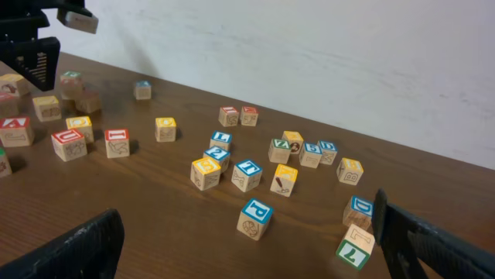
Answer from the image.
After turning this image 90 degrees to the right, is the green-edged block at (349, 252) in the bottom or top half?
bottom

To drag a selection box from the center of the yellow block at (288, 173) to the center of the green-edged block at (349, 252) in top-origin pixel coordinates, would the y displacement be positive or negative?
positive

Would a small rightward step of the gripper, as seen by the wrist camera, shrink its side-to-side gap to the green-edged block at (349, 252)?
yes

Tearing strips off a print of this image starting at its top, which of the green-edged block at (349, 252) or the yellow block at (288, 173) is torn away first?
the yellow block

